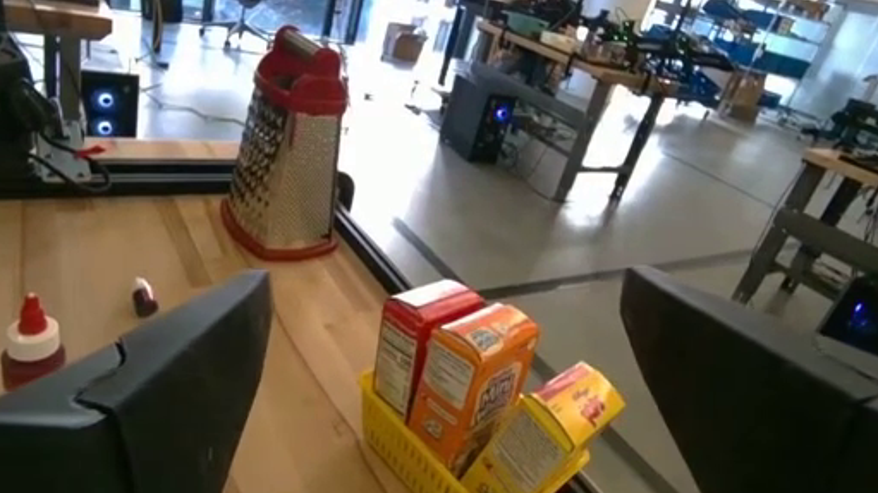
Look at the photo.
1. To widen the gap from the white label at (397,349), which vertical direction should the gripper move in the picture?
Up.
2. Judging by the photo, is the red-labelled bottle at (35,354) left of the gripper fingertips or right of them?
Left.
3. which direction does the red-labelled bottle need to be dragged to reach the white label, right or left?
Right.
